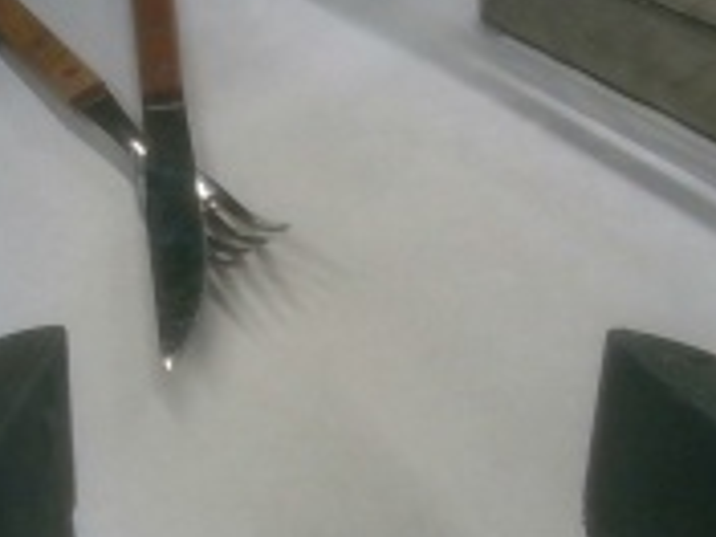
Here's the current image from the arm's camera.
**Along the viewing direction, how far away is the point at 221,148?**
approx. 10.4 inches

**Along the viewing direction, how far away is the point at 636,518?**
approx. 3.7 inches

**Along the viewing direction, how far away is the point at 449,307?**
approx. 8.4 inches

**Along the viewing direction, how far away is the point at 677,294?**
approx. 8.3 inches

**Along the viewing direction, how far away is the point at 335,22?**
approx. 11.9 inches

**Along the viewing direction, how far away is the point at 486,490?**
approx. 7.1 inches

